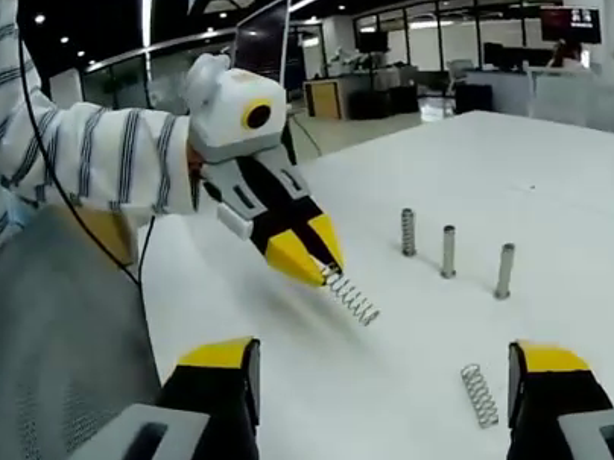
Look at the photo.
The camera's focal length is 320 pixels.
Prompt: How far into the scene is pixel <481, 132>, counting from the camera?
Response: 30.8 inches.

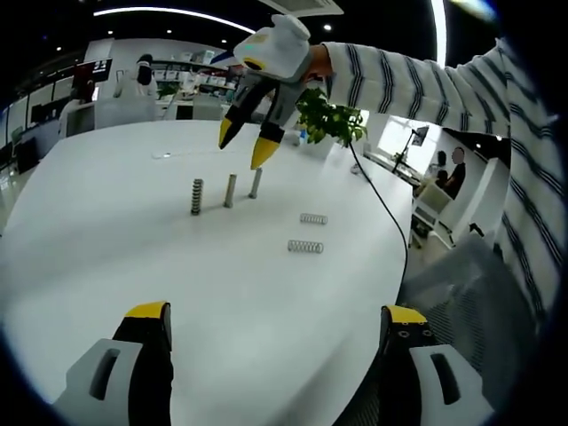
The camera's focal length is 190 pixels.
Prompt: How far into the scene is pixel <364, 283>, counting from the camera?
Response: 9.8 inches.

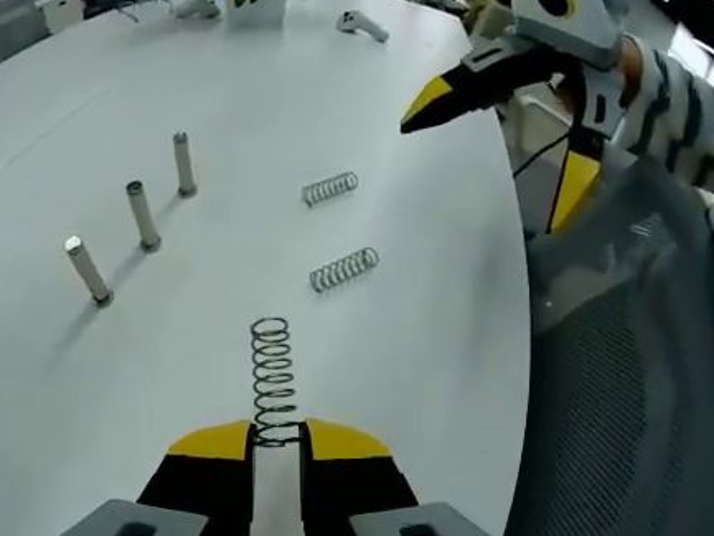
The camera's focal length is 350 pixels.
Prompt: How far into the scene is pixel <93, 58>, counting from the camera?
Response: 17.2 inches.

